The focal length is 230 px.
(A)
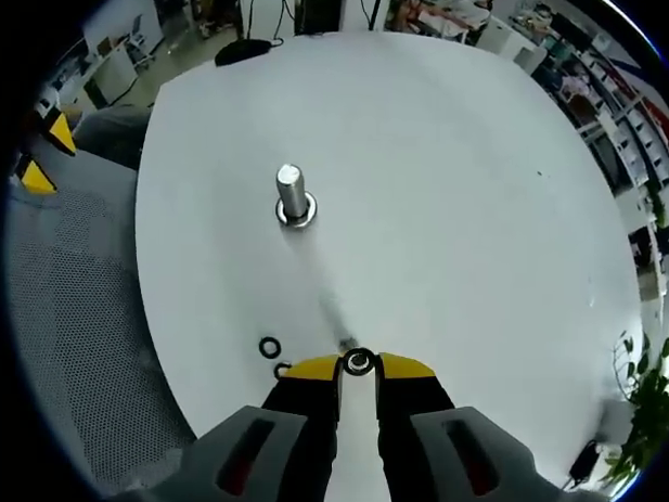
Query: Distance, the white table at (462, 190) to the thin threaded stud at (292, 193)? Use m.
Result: Roughly 0.197 meters
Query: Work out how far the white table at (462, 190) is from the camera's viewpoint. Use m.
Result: Roughly 0.233 meters
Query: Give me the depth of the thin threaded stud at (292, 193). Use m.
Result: Roughly 0.158 meters
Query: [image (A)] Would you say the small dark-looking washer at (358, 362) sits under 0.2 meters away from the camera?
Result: Yes
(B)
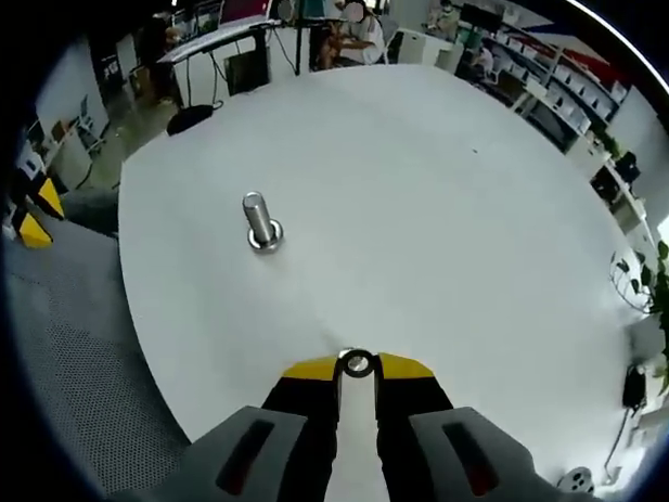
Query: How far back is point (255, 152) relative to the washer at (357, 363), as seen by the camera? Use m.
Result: Roughly 0.187 meters
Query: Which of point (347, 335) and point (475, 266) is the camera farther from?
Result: Point (475, 266)
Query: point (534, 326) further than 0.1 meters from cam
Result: Yes
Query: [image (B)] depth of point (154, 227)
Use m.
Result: Roughly 0.241 meters
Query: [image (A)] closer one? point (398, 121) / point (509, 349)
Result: Point (509, 349)
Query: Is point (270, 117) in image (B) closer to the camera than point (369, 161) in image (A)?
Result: No
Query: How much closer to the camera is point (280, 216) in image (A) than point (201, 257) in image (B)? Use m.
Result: 0.030 meters
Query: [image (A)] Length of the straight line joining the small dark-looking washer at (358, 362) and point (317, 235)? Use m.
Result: Roughly 0.121 meters
